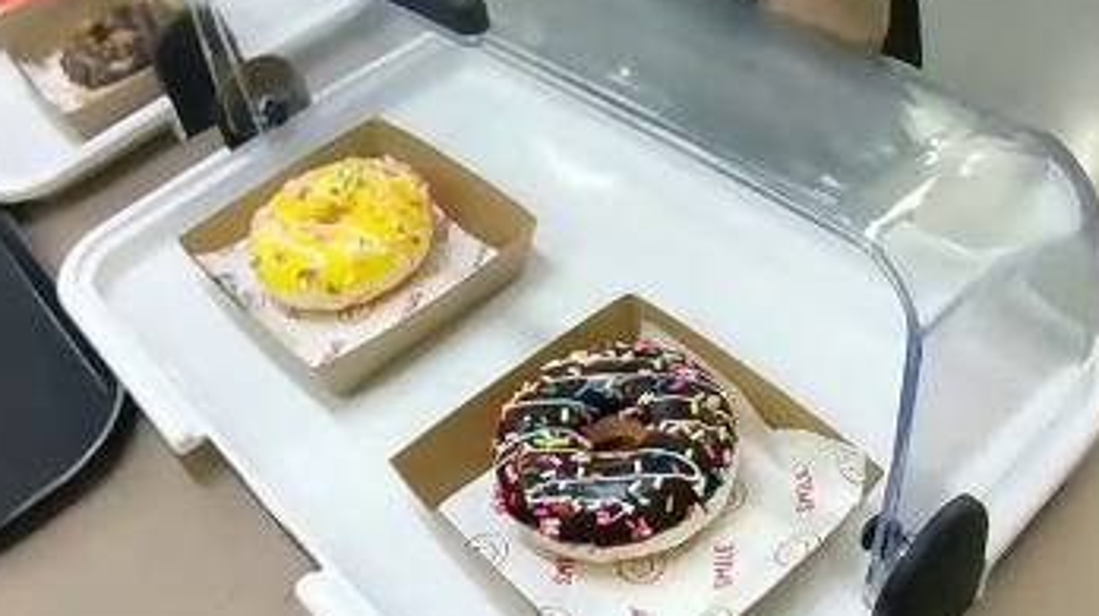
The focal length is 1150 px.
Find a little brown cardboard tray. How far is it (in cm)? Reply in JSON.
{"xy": [475, 263], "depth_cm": 53.9}
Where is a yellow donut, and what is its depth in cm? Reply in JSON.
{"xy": [342, 235], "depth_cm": 51.5}
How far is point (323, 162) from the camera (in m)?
0.588
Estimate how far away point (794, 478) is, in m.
0.414
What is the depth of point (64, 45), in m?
0.813
